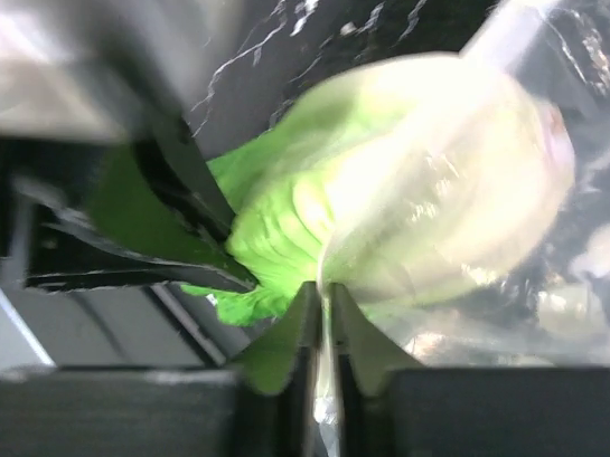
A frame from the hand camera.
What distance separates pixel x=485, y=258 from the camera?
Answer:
around 14.0 cm
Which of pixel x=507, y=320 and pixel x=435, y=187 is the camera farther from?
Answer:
pixel x=507, y=320
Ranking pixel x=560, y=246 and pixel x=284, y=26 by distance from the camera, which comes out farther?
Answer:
pixel x=284, y=26
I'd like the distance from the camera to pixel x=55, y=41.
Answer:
around 6.8 cm
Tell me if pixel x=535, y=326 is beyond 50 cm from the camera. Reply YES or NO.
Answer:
NO
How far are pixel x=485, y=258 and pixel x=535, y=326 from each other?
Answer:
around 12.0 cm
